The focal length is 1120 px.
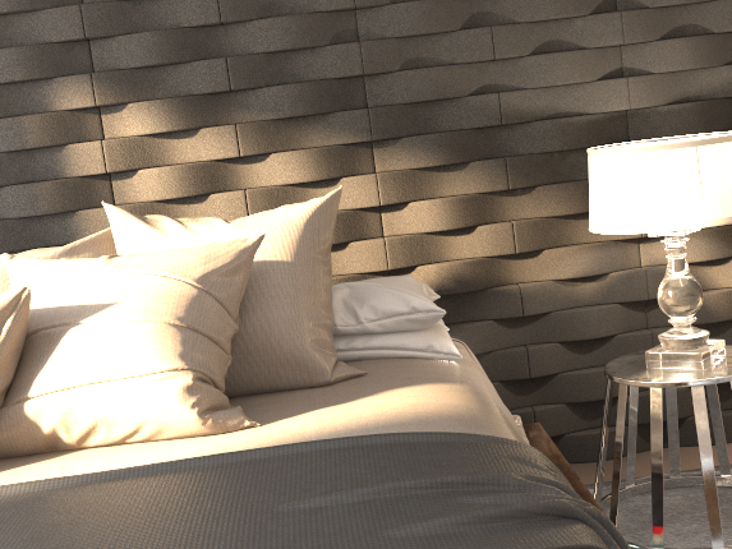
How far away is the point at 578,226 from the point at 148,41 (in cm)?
142

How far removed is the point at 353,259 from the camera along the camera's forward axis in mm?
3470

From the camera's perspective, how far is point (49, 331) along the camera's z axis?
2.49m

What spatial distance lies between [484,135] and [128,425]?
1.55m

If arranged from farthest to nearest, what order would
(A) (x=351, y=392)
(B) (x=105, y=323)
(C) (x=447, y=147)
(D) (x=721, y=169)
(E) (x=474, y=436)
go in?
(C) (x=447, y=147)
(D) (x=721, y=169)
(A) (x=351, y=392)
(B) (x=105, y=323)
(E) (x=474, y=436)

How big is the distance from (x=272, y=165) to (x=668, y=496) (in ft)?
5.22

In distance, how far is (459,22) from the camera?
340cm

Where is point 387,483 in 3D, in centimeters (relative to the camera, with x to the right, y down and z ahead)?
(4, 35, 188)

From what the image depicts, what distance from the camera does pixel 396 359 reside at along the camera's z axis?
3013 mm

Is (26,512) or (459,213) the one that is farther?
(459,213)

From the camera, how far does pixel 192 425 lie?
94.8 inches

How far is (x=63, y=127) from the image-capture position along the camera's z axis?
11.1 ft

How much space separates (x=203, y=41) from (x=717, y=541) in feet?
6.70

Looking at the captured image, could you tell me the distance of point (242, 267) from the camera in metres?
2.66

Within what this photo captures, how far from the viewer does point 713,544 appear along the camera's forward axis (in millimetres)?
2916

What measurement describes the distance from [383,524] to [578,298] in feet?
6.30

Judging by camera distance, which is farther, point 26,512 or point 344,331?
point 344,331

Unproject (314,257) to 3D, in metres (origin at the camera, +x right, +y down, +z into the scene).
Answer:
(-0.13, -0.04, 2.88)

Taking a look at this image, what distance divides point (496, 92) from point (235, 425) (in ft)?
4.95

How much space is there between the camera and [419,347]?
3.02 metres

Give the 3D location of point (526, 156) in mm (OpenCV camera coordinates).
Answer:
(496, -363, 3439)

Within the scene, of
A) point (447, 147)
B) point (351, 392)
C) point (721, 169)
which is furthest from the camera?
point (447, 147)

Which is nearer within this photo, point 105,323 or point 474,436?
point 474,436
